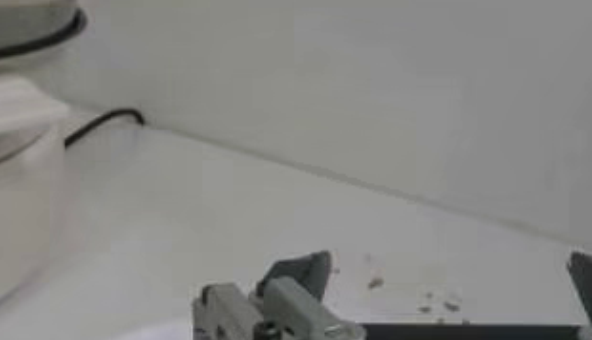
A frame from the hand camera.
- whether point (409, 197) is farther from the viewer than point (52, 197)
= Yes
- Estimate depth: point (323, 113). In inches, please.
= 23.0
- Point (533, 172) — depth? In inches, please.
= 20.5
